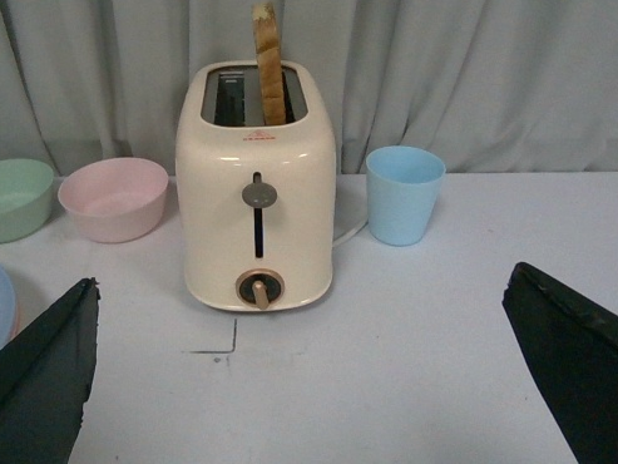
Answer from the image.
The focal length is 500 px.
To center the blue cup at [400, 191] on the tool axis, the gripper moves 139 mm to the right and 181 mm down.
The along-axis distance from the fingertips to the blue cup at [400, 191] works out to 317 mm.
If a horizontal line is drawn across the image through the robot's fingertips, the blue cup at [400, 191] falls above it.
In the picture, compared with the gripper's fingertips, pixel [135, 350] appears lower.
